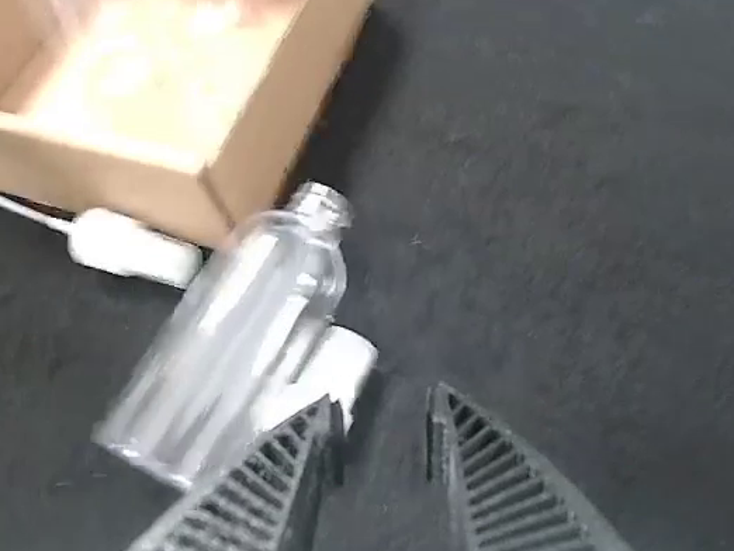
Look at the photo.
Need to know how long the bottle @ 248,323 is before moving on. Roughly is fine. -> 100 millimeters
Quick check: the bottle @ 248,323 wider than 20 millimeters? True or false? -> True
